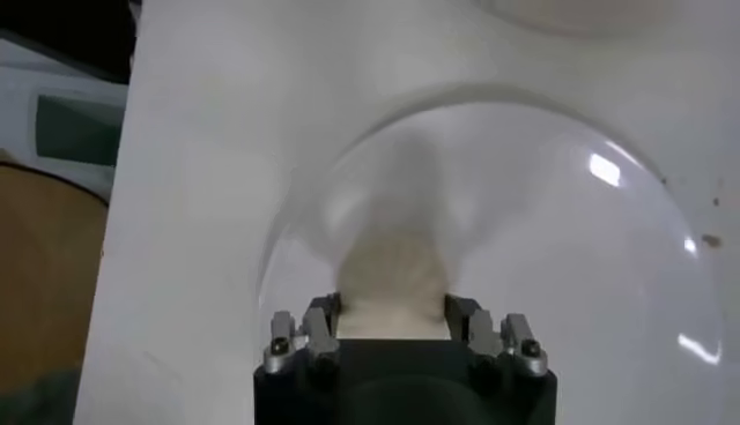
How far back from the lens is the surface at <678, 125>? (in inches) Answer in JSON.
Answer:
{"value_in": 11.6}
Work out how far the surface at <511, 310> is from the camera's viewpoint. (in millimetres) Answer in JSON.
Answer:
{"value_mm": 277}
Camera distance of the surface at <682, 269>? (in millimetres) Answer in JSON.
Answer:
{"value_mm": 273}
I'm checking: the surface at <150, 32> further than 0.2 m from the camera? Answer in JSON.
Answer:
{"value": true}
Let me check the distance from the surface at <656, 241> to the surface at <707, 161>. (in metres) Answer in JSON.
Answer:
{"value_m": 0.085}
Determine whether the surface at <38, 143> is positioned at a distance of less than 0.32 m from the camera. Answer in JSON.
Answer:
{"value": false}
